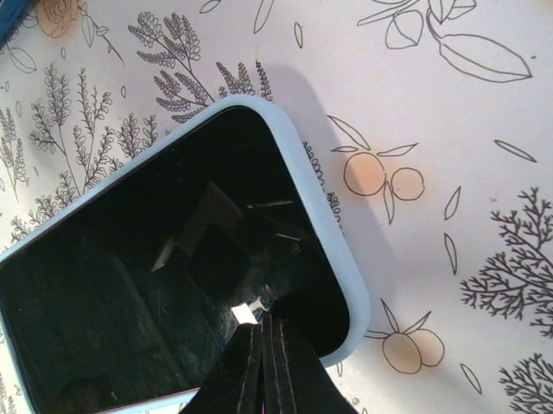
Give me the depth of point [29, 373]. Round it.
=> Roughly 15 cm.
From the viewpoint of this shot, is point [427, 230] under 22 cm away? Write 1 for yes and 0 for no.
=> 1
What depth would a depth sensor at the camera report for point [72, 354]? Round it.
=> Roughly 13 cm.
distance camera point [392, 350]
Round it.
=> Roughly 10 cm.
